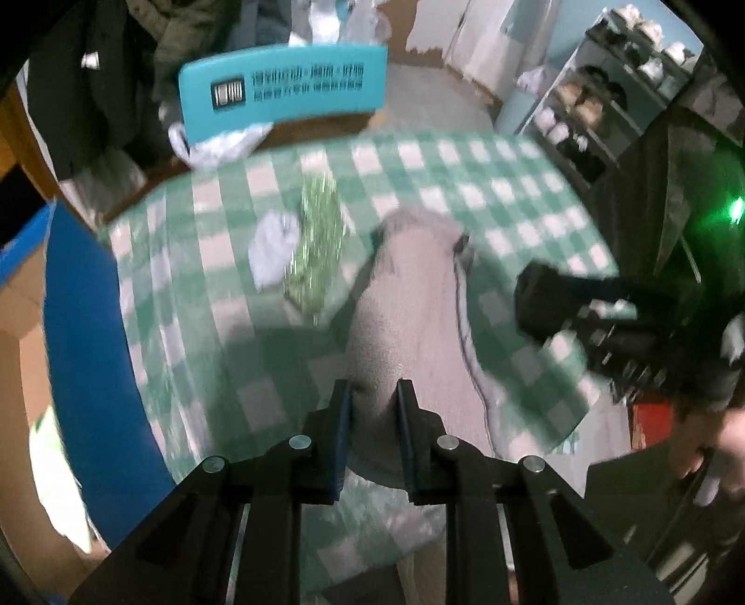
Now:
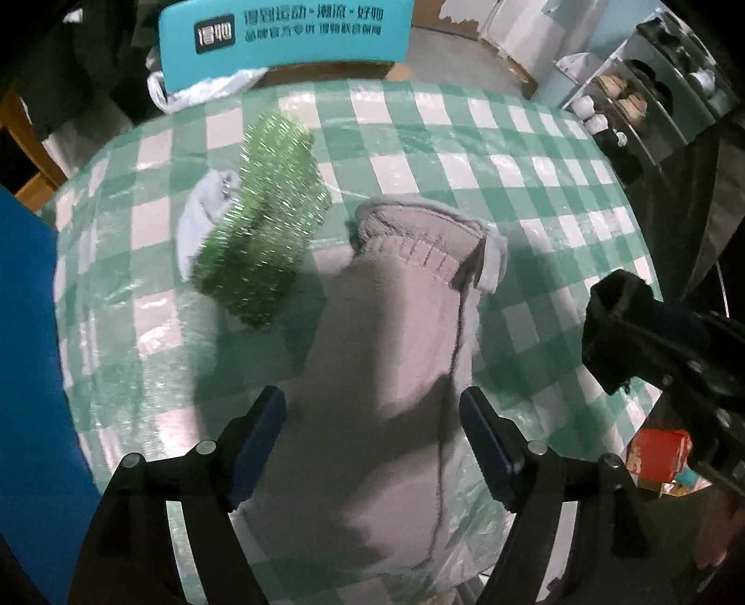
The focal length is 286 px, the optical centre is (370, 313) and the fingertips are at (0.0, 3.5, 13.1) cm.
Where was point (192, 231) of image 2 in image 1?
[264, 256]
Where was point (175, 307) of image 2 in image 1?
[247, 309]
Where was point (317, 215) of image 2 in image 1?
[342, 241]
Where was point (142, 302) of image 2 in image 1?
[218, 306]
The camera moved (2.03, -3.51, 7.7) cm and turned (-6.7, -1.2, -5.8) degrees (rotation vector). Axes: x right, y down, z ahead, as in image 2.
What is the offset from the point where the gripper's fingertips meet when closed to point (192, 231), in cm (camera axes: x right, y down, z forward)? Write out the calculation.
Same point in image 1: (264, 256)
Lens distortion: too large to triangulate
Estimated depth: about 11.7 cm
Right of the camera: about -8.8 cm
Down from the camera: about -4.1 cm
From the fingertips = (right, down, depth) - fingertips = (-8.8, -4.1, 11.7) - (0.0, 3.5, 13.1) = (-8.8, -7.6, -1.4) cm
Would closing now pinch that exact spot? no
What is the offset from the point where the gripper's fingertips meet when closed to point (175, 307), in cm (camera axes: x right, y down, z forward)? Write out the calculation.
Same point in image 1: (247, 309)
Lens distortion: too large to triangulate
Estimated depth: about 13.8 cm
Right of the camera: about -11.3 cm
Down from the camera: about -0.3 cm
From the fingertips = (right, down, depth) - fingertips = (-11.3, -0.3, 13.8) - (0.0, 3.5, 13.1) = (-11.3, -3.8, 0.7) cm
Would closing now pinch that exact spot? no
